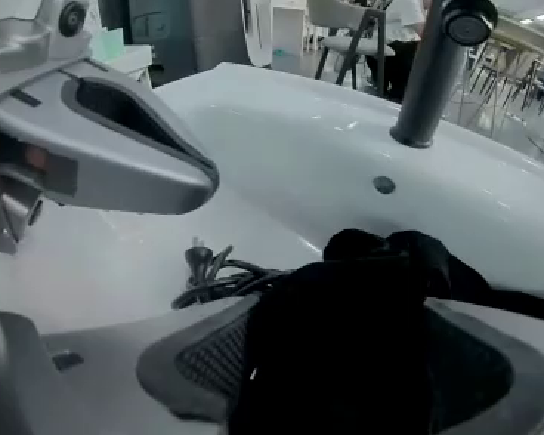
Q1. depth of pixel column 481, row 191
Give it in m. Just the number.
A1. 0.133

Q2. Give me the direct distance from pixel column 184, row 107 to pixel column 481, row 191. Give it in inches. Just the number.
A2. 13.5

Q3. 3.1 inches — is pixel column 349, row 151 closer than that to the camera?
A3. nope

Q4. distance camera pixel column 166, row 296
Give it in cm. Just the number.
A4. 23.6

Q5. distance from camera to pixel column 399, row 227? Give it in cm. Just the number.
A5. 18.3

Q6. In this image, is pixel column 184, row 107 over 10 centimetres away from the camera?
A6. yep

